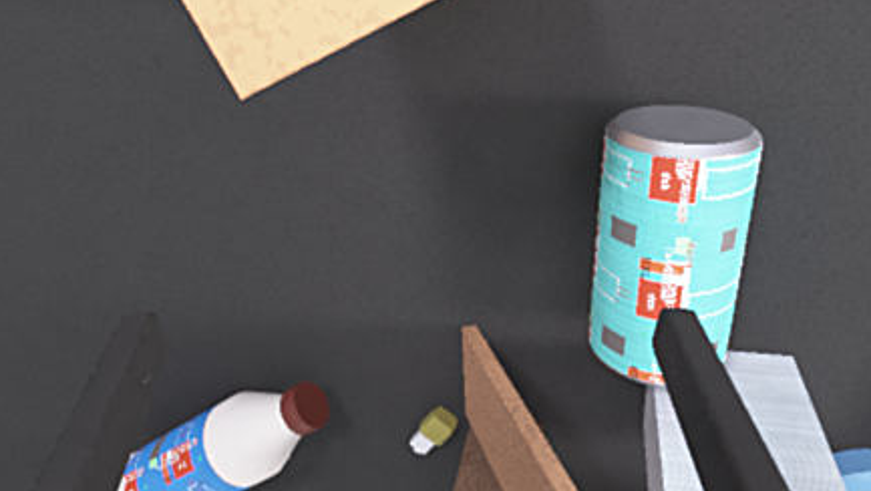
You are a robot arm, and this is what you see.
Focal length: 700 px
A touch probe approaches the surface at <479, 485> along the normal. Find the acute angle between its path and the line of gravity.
90 degrees
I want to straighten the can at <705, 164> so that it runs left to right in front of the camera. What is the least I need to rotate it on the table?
89 degrees
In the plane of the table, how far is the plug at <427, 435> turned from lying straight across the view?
55 degrees
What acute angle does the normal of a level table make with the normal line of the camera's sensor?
30 degrees
